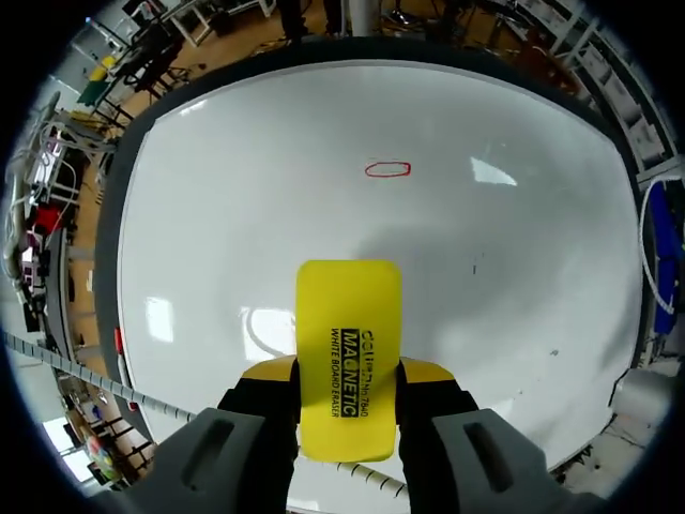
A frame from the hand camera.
Operator: what depth is the point at (247,171) at
[inches] Answer in JSON.
Robot: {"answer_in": 7.4}
Operator: How much is the distance from the point at (247,171) to the point at (420,255)? [inches] Answer in JSON.
Robot: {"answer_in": 6.8}
Operator: Need depth of the point at (324,151) from the camera. [inches] Answer in JSON.
Robot: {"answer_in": 7.1}
Operator: Identify whichever of the point at (420,255) and the point at (197,187) lies farther from the camera. Answer in JSON.
Robot: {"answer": "point at (197,187)"}
Operator: Find the depth of the point at (340,217). [inches] Answer in JSON.
Robot: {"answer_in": 6.9}
